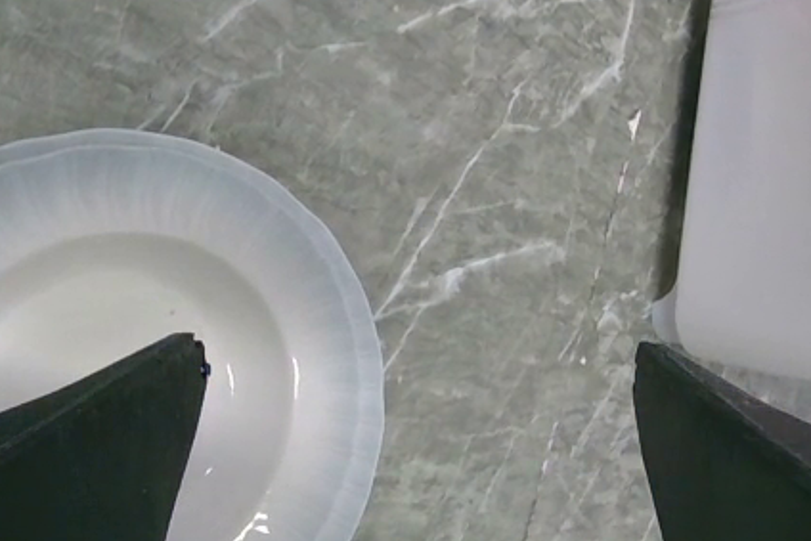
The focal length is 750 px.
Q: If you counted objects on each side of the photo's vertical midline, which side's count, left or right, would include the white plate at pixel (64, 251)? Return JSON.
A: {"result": "left"}
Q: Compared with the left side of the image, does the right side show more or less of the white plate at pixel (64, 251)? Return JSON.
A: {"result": "less"}
